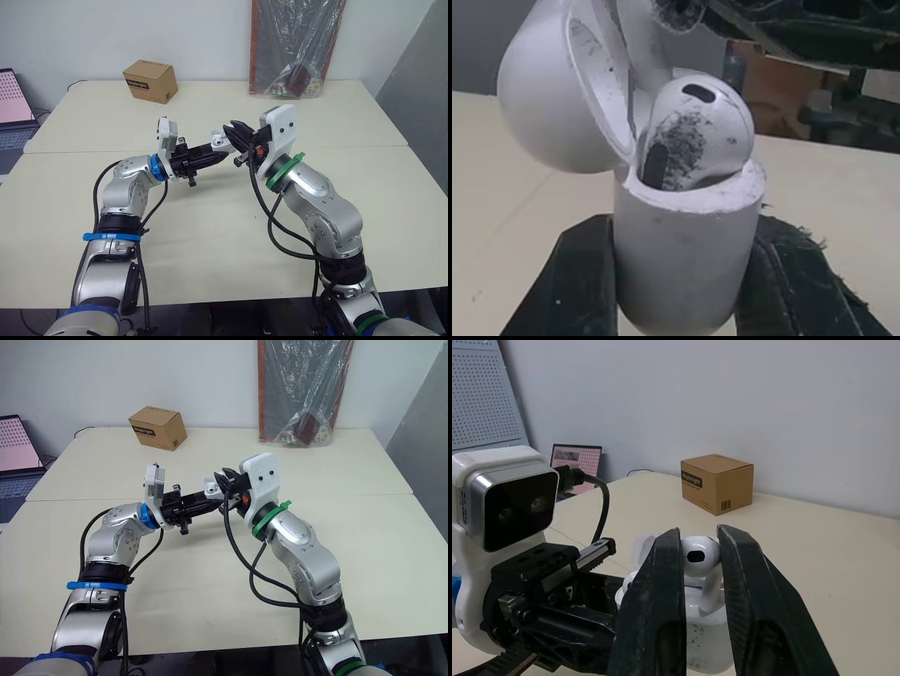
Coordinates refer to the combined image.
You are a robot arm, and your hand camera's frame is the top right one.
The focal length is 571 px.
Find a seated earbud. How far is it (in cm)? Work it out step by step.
Position in the image: (695, 135)
Endpoints: (685, 189), (717, 79)
Span in the image = √((717 - 685)² + (189 - 79)²) = 115 px
Actual span ≈ 1.5 cm
Depth = focal length · actual span / span in the image = 571 · 1.5 / 115 = 7.4 cm
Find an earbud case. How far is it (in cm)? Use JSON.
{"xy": [685, 258], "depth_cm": 7.3}
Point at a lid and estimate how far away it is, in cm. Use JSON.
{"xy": [555, 78], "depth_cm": 7.0}
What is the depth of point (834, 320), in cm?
6.5
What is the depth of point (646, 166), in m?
0.07
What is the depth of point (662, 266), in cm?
7.4
